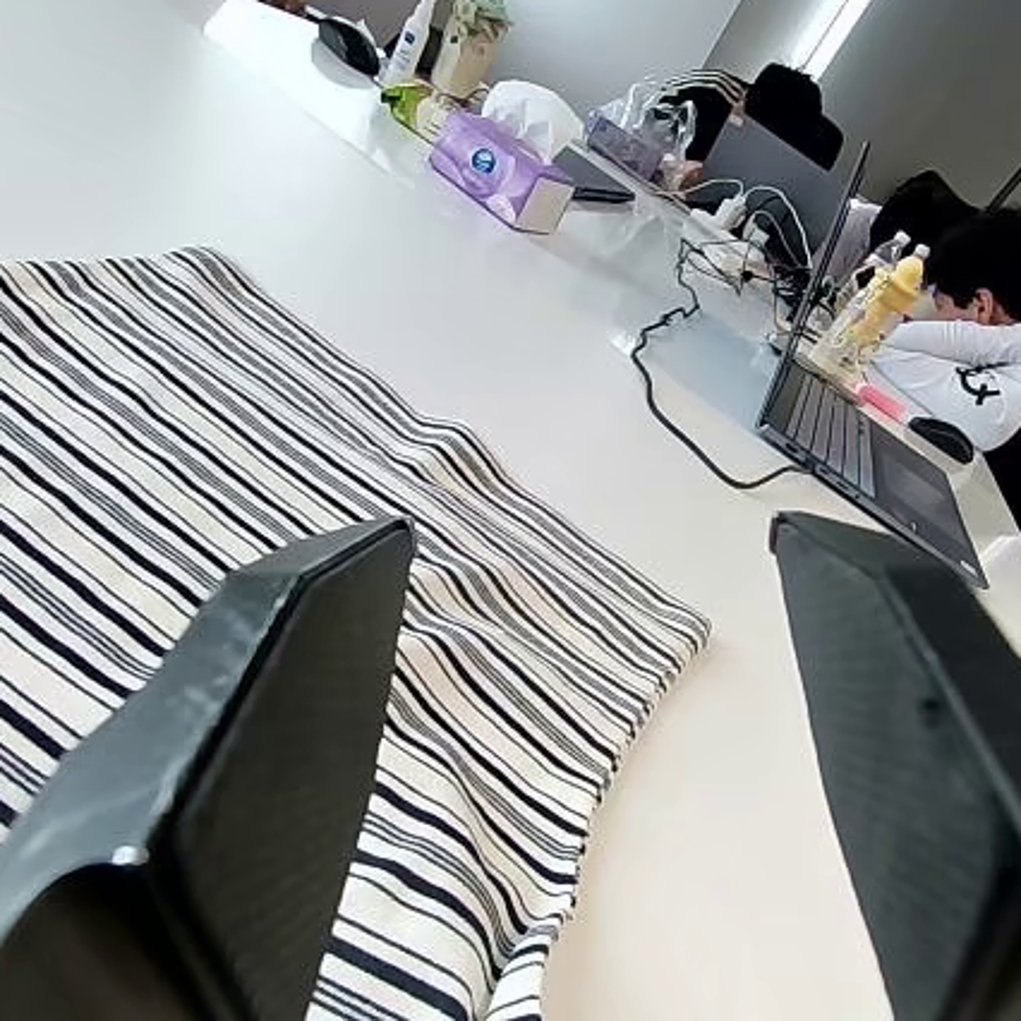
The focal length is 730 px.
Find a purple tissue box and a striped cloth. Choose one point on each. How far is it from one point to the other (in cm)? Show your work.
Purple tissue box: pixel (475, 156), depth ≈ 71.7 cm
Striped cloth: pixel (75, 444), depth ≈ 23.6 cm
Offset in the image plane ≈ 31.6 cm
Depth offset = 71.7 - 23.6 = 48.1 cm
Distance = √(offset in the image plane² + depth offset²) = √(31.6² + 48.1²) = 57.6 cm
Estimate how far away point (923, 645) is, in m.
0.07
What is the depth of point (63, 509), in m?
0.22
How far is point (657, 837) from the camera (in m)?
0.25
